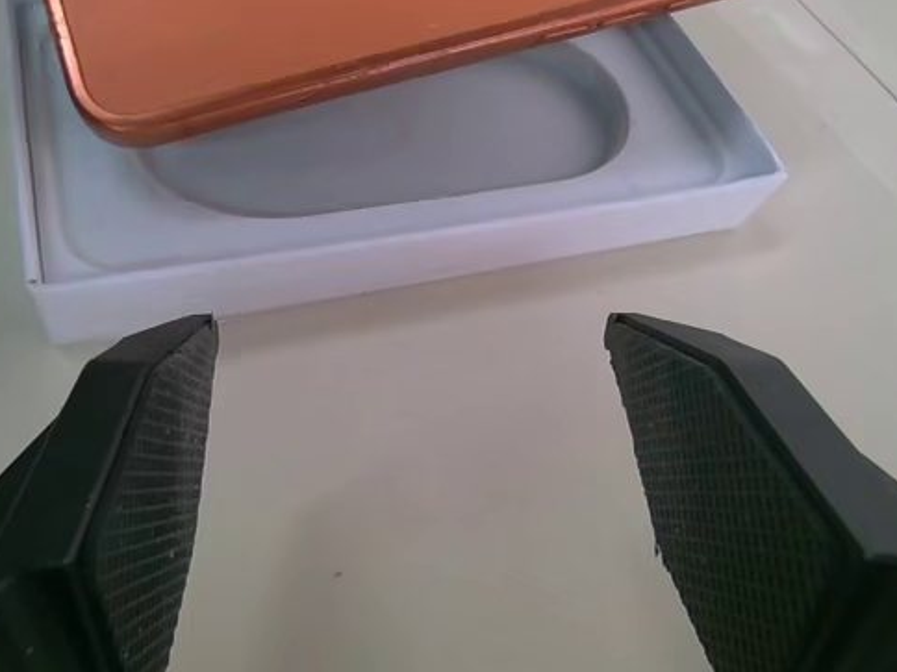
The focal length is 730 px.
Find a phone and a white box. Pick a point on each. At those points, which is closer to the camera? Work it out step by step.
Phone: pixel (217, 2), depth ~ 14.6 cm
White box: pixel (605, 141), depth ~ 20.5 cm
Depths: 14.6 < 20.5
Answer: phone
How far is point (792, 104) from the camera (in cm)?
23.3
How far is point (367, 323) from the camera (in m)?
0.160
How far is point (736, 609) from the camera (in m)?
0.069
